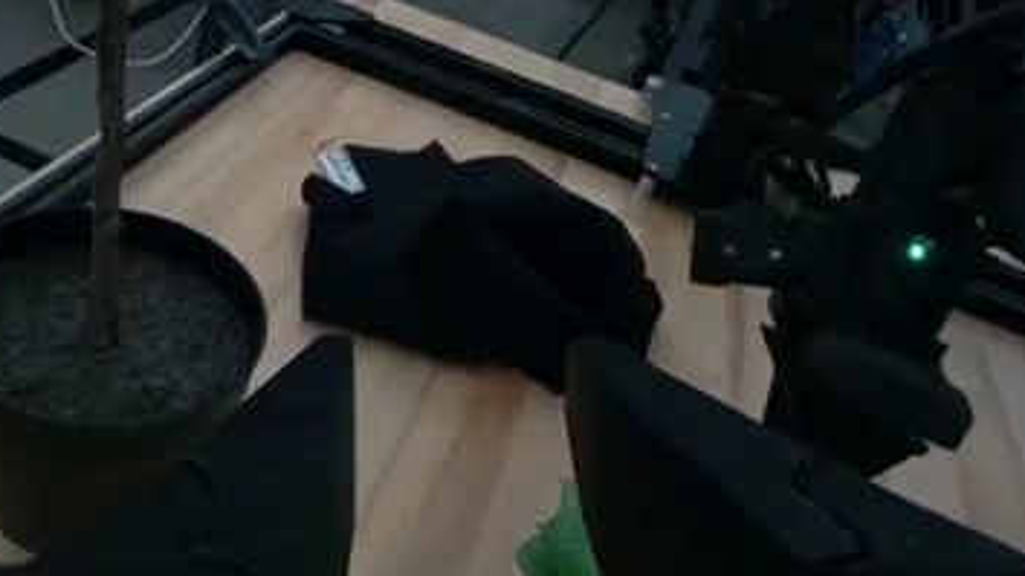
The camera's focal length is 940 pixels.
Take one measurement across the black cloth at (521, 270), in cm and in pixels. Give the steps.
Real size ≈ 21.6 cm
Endpoints: (311, 210), (659, 310)
Apparent size = √((659 - 311)² + (310 - 210)²) = 362 px
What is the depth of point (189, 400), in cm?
32.4
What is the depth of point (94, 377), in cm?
33.3
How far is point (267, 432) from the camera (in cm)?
7.9
